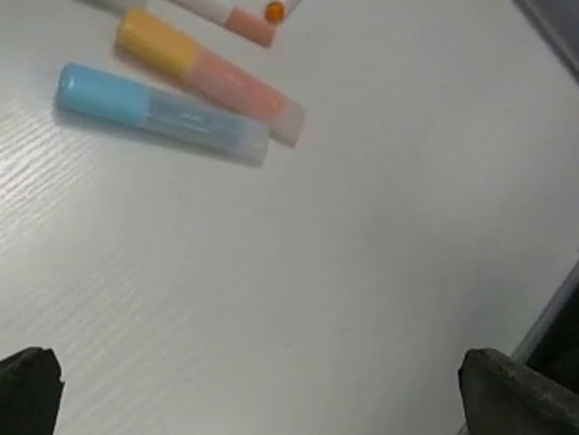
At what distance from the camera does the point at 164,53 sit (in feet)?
1.277

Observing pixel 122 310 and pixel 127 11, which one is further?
pixel 127 11

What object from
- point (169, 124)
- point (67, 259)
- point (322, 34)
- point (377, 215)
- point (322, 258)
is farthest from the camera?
point (322, 34)

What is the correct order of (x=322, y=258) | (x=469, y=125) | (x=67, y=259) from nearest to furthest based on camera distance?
1. (x=67, y=259)
2. (x=322, y=258)
3. (x=469, y=125)

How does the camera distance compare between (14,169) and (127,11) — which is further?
(127,11)

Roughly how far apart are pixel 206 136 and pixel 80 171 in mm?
72

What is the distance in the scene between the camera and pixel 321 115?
44.3 cm

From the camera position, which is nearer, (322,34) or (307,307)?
(307,307)

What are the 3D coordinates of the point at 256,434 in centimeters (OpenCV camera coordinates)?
(-1.7, 11.2, 34.8)

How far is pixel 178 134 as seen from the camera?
38.5cm

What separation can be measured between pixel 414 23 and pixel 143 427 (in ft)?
1.129

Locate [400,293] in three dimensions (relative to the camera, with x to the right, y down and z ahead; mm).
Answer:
(68, 47, 422)

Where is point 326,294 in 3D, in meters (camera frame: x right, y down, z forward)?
(0.021, 0.045, 0.397)

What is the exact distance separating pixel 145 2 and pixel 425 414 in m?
0.290

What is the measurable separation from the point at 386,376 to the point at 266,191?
0.421ft

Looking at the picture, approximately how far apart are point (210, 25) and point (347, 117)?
0.102 meters

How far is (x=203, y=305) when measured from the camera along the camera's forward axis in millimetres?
361

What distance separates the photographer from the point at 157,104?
375 mm

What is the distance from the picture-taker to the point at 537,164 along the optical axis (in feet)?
1.706

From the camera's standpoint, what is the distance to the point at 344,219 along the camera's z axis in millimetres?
422

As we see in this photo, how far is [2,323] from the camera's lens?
0.313 meters

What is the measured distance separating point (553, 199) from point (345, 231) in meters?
0.189

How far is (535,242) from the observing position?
1.611ft
